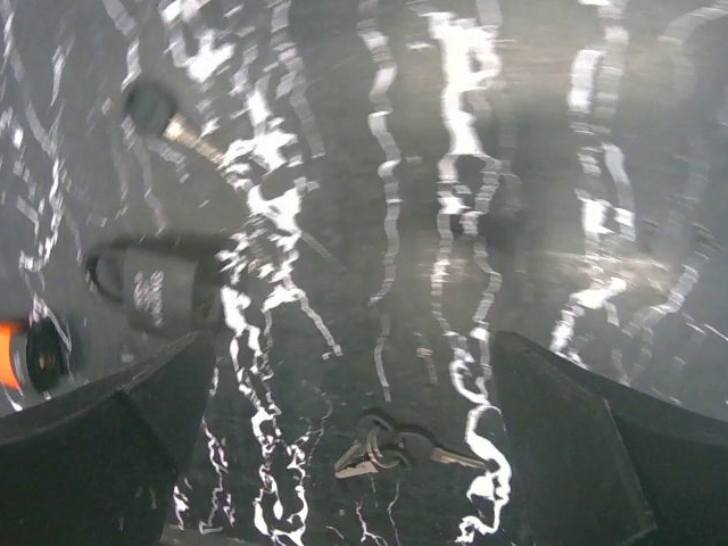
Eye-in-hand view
Q: How far does the camera sit from the spot at pixel (121, 288)?
A) 12.1 in
B) 18.3 in
A: A
Q: what depth is the spot at pixel (562, 46) at
A) 8.3 in
B) 14.9 in
A: A
Q: i need the depth for the spot at pixel (147, 50)
A) 10.1 in
B) 19.0 in
A: A
Q: Camera-to-spot at pixel (329, 519) range?
A) 6.1 in
B) 26.6 in
C) 12.7 in
D) 2.9 in
A: C
Q: More than 30 in between the camera and the spot at pixel (441, 455)?
A) No
B) Yes
A: A
Q: Can you tell if the spot at pixel (76, 485) is closer to the camera than the spot at pixel (349, 241)?
A) No
B) Yes
A: B
